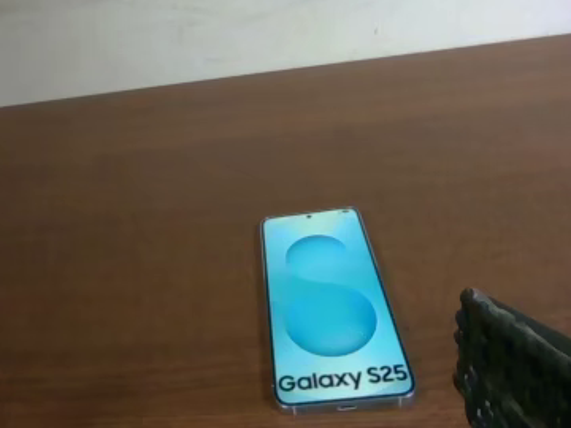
> Please say if the phone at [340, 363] is on the left or right of the tool.
right
> Would the phone remain out ahead of the end effector after it moves 20 cm forward? True or false?
false
> vertical gripper-frame offset to the phone in cm?
15.1 cm down
